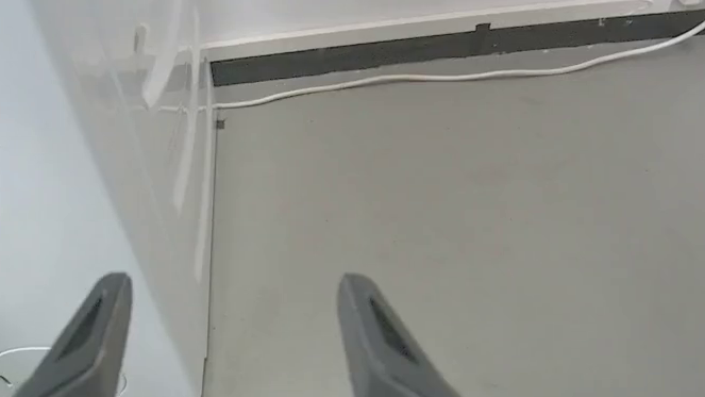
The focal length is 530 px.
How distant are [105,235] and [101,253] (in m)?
0.018

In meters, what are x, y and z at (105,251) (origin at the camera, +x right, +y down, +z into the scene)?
(-0.138, 0.028, 0.273)

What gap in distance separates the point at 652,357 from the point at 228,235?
436 millimetres

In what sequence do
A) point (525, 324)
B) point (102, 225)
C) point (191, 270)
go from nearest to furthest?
point (102, 225), point (191, 270), point (525, 324)

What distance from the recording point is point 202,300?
0.491m

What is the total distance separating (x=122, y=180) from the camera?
10.16 inches

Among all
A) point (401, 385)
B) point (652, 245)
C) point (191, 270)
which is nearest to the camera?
point (401, 385)

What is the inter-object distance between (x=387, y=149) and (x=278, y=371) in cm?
34.1

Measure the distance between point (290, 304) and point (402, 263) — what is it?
0.132 m

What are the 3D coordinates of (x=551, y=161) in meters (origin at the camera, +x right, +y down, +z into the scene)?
(0.232, -0.042, 0.709)

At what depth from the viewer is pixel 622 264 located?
0.606 metres

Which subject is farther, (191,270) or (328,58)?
(328,58)

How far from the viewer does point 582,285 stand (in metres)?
0.586

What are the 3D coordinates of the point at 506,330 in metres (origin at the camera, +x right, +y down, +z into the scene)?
(0.146, 0.129, 0.545)

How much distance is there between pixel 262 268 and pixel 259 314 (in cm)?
6.1

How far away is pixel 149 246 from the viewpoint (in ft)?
0.990

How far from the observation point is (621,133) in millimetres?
745

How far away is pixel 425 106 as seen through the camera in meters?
0.777

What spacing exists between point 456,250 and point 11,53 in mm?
503

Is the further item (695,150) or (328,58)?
(328,58)

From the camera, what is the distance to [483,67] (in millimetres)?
822

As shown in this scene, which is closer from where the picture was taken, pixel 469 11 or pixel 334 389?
pixel 334 389

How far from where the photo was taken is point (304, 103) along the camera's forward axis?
0.782 m
